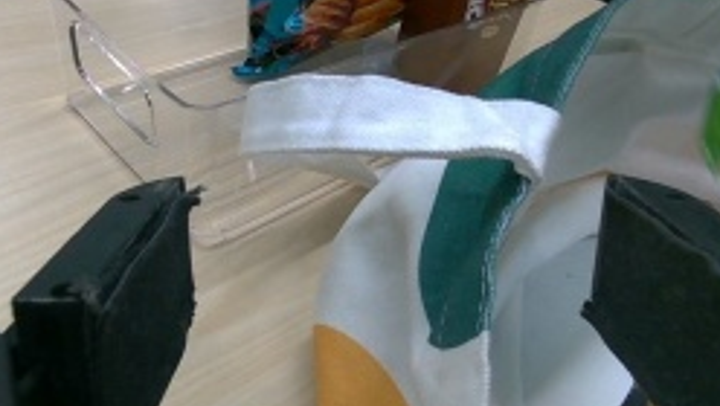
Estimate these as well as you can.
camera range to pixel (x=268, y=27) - 37.6 cm
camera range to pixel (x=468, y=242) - 17.6 cm
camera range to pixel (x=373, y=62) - 31.2 cm
